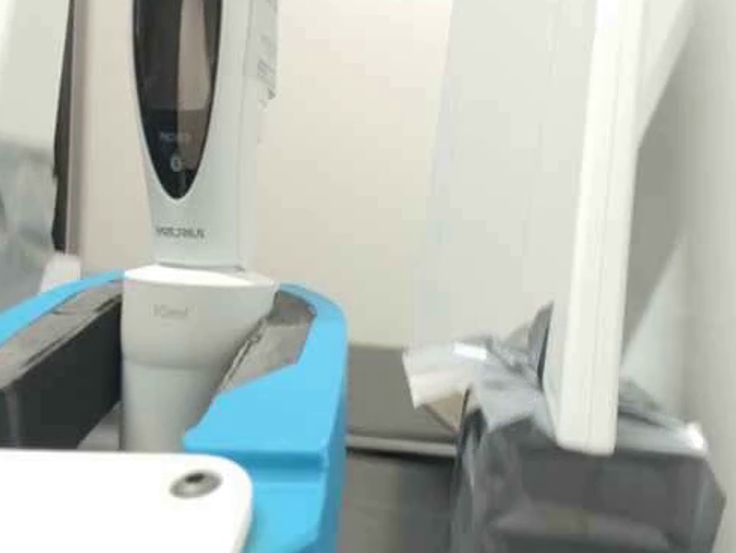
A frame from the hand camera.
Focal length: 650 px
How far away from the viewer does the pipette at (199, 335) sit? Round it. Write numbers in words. Five inches
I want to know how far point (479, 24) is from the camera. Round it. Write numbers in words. Nineteen inches
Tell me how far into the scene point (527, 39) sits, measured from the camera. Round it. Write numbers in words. Seventeen inches
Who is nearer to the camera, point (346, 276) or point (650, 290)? Point (650, 290)
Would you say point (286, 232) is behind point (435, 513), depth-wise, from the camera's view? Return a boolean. True
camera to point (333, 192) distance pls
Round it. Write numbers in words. Forty-two inches
